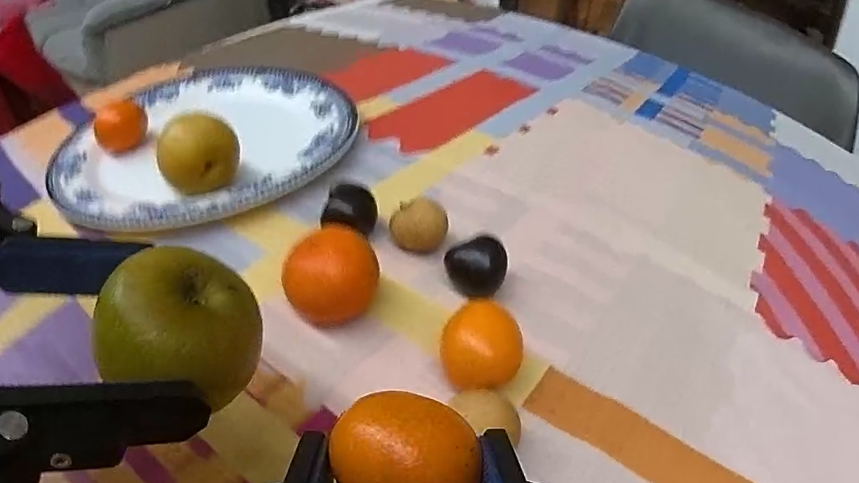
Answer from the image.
The breadth of the tan fruit is about 0.03 m.
Of the two, the orange and the patchwork tablecloth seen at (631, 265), the one nearest the camera is the orange.
The scene depth at the green apple is 0.12 m.
Of the blue-rimmed plate and the yellow pear, the more distant from the viewpoint is the blue-rimmed plate.
